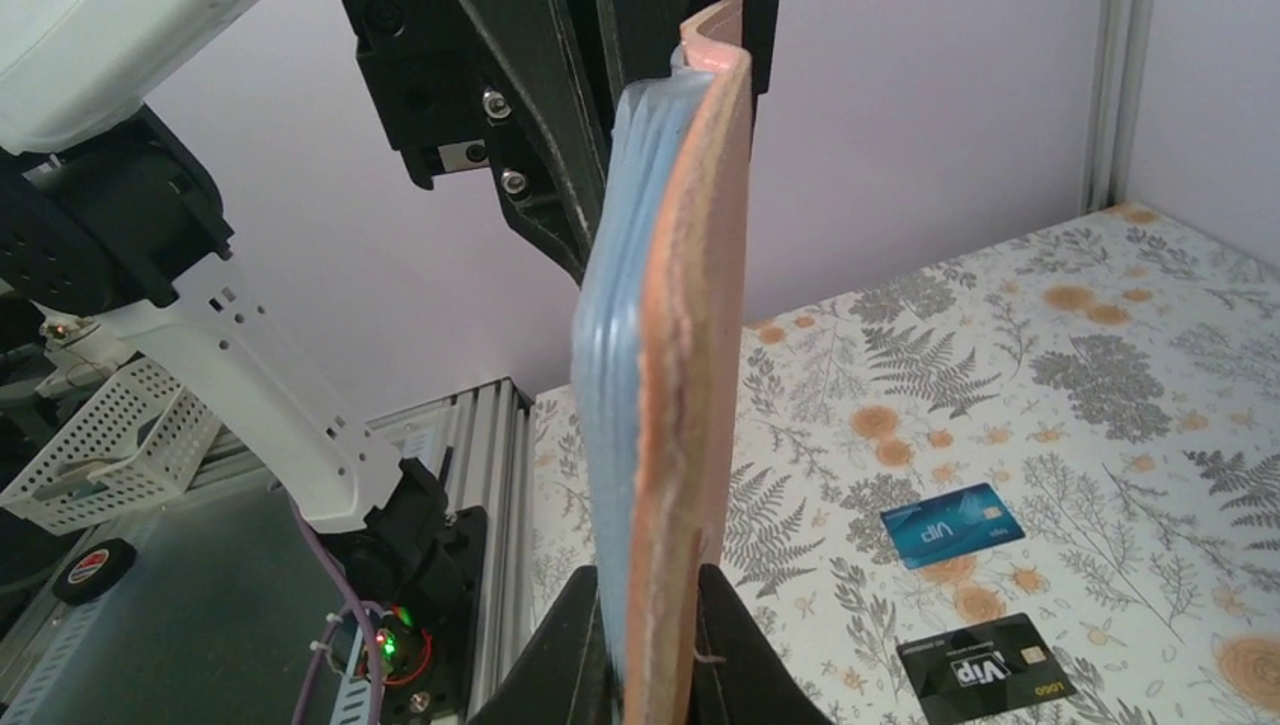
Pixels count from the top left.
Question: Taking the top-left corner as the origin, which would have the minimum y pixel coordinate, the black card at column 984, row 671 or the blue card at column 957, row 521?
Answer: the blue card

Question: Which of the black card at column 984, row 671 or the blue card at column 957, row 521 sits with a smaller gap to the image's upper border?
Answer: the blue card

